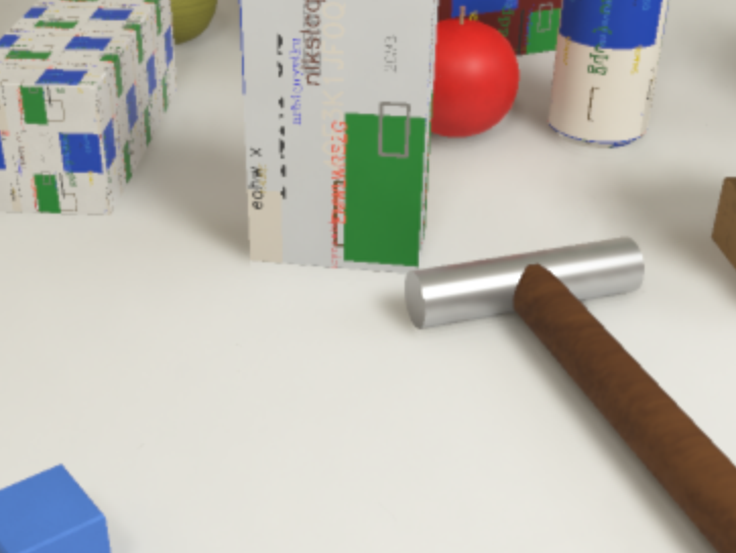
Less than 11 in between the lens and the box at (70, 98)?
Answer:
No.
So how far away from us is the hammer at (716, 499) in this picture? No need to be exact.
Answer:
Roughly 15 in.
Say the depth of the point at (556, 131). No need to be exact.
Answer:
27 in from the camera.
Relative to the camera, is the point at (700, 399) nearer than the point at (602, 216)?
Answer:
Yes.
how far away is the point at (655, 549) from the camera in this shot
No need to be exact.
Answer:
Approximately 15 in.
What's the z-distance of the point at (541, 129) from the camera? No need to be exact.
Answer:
It's roughly 28 in from the lens.
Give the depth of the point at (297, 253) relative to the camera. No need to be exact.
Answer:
Maybe 21 in.
